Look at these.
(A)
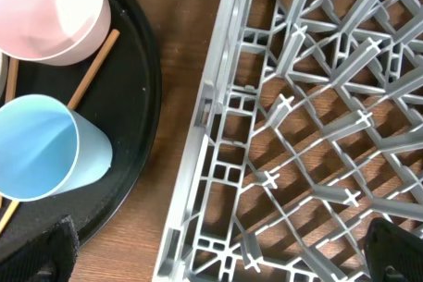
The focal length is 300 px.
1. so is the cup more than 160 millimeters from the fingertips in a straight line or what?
Yes
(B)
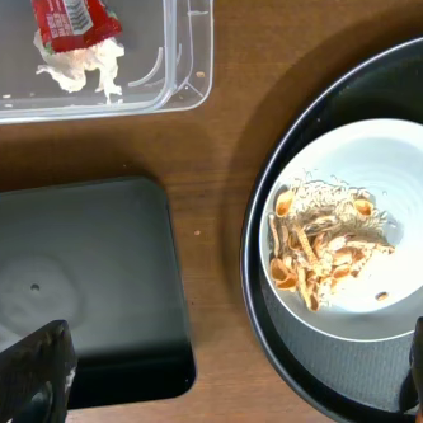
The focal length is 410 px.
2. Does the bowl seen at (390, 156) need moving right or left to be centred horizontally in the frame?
left
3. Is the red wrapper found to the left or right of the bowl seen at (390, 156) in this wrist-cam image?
left
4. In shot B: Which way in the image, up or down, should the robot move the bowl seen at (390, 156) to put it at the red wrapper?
up
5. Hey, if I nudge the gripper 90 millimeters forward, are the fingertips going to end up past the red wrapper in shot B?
No
